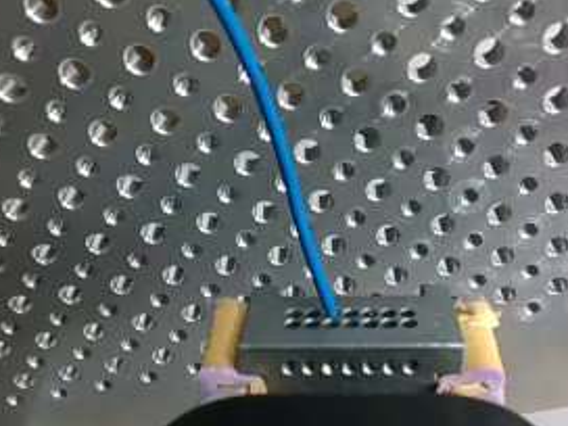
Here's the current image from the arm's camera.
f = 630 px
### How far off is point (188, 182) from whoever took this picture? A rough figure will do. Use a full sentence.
The distance from the camera to point (188, 182) is 8 in.

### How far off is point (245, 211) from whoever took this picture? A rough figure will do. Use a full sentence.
The distance from the camera to point (245, 211) is 9 in.

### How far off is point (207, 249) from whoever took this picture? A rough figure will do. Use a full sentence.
The distance from the camera to point (207, 249) is 9 in.

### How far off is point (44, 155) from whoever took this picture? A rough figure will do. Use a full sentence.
The distance from the camera to point (44, 155) is 8 in.

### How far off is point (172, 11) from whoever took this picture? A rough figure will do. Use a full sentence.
The distance from the camera to point (172, 11) is 7 in.

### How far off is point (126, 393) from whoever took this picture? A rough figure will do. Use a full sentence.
The distance from the camera to point (126, 393) is 11 in.

